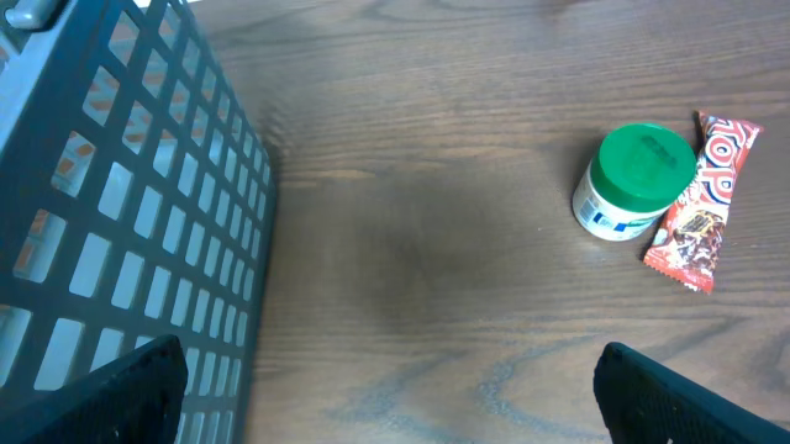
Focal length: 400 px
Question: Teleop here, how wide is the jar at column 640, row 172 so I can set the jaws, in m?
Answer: 0.063m

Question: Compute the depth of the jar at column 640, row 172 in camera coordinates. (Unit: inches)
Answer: 11.3in

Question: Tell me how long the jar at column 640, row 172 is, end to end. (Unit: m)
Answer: 0.099m

